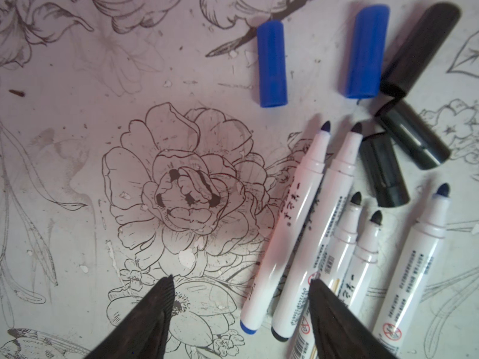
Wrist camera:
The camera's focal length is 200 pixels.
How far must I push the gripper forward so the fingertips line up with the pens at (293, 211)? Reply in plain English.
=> Along the tool axis, the pens at (293, 211) sits beyond the tool tip by 29 mm.
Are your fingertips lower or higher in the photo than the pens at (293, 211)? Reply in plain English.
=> In the photo, the fingertips appear lower than the pens at (293, 211).
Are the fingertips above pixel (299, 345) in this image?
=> Yes.
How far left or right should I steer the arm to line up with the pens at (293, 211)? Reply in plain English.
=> The arm's lateral step to align the jaws with the pens at (293, 211) is 30 mm to the right.
